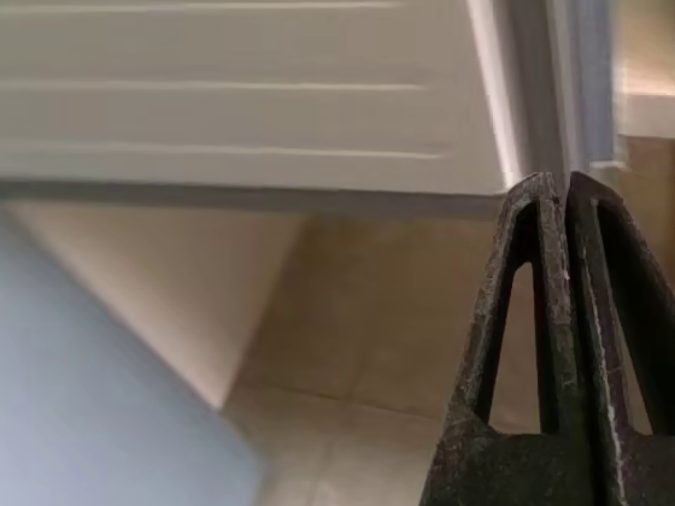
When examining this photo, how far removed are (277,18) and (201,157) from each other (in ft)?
0.48

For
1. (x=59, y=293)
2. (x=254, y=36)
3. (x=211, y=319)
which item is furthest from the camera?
(x=211, y=319)

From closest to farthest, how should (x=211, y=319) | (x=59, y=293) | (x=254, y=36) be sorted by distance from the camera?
(x=254, y=36), (x=59, y=293), (x=211, y=319)

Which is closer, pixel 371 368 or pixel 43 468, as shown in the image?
pixel 43 468

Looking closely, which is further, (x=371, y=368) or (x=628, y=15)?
(x=371, y=368)

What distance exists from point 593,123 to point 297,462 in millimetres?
1030

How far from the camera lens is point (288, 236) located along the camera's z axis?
1.44 meters

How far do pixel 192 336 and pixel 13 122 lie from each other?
2.250ft

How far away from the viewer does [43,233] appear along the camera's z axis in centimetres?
85.6

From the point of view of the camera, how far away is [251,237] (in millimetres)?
1339

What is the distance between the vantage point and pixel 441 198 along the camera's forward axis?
1.645 feet

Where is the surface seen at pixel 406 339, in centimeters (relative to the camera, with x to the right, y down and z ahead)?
(12.0, 15.2, 141.9)

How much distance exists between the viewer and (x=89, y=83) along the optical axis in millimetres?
495

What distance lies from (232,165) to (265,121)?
5.9 cm

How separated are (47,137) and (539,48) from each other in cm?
33.8

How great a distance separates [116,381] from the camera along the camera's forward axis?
3.178 feet

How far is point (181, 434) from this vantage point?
1.09m

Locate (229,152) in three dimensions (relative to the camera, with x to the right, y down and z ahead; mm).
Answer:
(-68, -65, 516)

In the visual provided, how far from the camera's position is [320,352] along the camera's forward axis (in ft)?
4.77

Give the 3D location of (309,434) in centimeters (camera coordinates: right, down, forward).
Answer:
(-4.9, 30.4, 137.5)

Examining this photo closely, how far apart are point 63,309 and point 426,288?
728 mm

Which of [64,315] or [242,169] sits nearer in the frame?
[242,169]

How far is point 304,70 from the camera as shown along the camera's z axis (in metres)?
0.43
